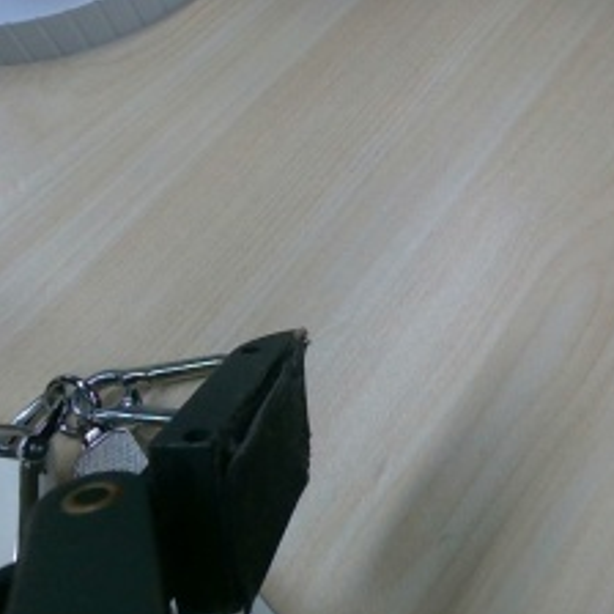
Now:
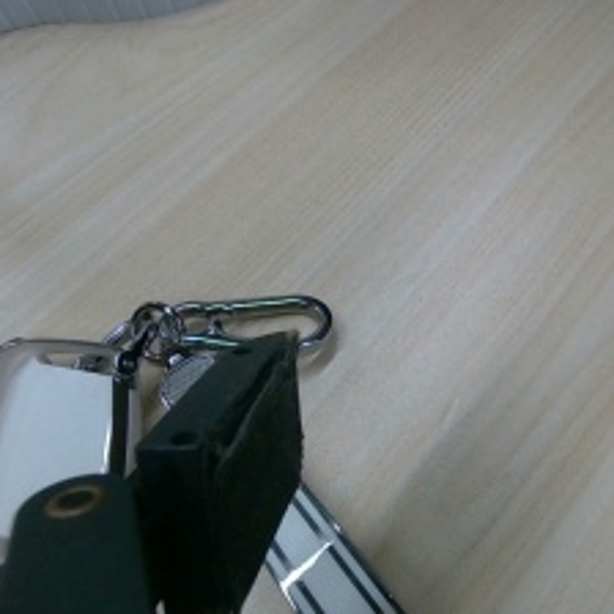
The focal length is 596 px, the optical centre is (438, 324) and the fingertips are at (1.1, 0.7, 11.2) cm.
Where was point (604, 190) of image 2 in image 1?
[544, 215]
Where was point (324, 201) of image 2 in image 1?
[249, 248]
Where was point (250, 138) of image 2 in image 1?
[171, 183]
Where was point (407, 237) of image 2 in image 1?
[336, 281]
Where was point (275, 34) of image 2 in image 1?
[195, 66]
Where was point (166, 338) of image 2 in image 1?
[79, 414]
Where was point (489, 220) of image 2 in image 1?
[422, 257]
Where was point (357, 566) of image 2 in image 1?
out of view
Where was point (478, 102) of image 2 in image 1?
[409, 127]
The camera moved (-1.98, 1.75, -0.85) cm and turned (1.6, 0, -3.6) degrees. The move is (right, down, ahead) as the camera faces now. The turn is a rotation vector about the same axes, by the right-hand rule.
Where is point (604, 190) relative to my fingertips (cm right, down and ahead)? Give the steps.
Match in image 1: (544, 215)
Lens distortion: small
Corrected for the turn = (544, 215) rotated by (-1.6, 0, 3.6) degrees = (550, 239)
Parallax in x = 550 - 604 = -54 px
Pixels from centre = 550 - 438 = 112 px
Depth = (focal length * move right - pixels from centre * move ahead) / parallax = (596 * (-1.98) - 112 * (-0.85)) / (-54) = (-1180.08 - (-95.2)) / (-54) = -1084.88 / (-54) = 20.1 cm
Right of the camera = (x - centre x) * depth / focal length = (604 - 438) * 20.1 / 596 = 5.6 cm
Down from the camera = (y - centre y) * depth / focal length = (190 - 324) * 20.1 / 596 = -4.5 cm
Offset = (right, down, depth) - fingertips = (5.6, -4.5, 20.1) - (1.1, 0.7, 11.2) = (4.5, -5.2, 8.9) cm
If I closed now, would that point be between the fingertips? no
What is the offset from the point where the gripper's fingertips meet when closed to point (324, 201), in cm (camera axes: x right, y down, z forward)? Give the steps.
Match in image 1: (249, 248)
Lens distortion: small
Corrected for the turn = (249, 248) rotated by (-1.6, 0, 3.6) degrees = (254, 253)
Parallax in x = 254 - 324 = -70 px
Pixels from centre = 254 - 438 = -184 px
Depth = (focal length * move right - pixels from centre * move ahead) / parallax = (596 * (-1.98) - (-184) * (-0.85)) / (-70) = (-1180.08 - 156.4) / (-70) = -1336.48 / (-70) = 19.1 cm
Right of the camera = (x - centre x) * depth / focal length = (324 - 438) * 19.1 / 596 = -3.7 cm
Down from the camera = (y - centre y) * depth / focal length = (201 - 324) * 19.1 / 596 = -3.9 cm
Offset = (right, down, depth) - fingertips = (-3.7, -3.9, 19.1) - (1.1, 0.7, 11.2) = (-4.8, -4.6, 7.9) cm
If I closed now, would that point be between the fingertips? no
